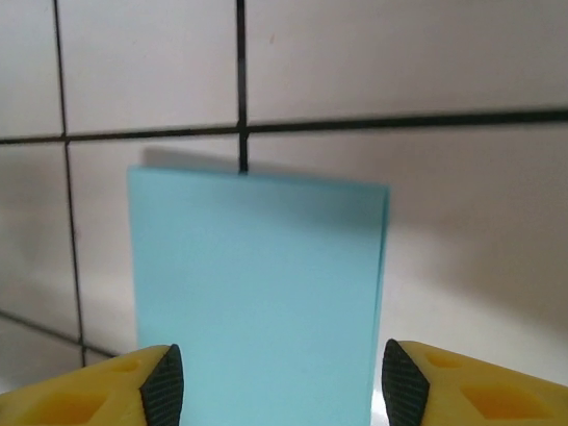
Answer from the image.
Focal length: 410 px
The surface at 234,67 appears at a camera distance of 135 millimeters.
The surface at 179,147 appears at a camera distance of 151 millimeters.
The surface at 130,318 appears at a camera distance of 178 millimeters.
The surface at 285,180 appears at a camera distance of 131 millimeters.
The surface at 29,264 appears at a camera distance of 214 millimeters.
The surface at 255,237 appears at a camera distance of 139 millimeters.
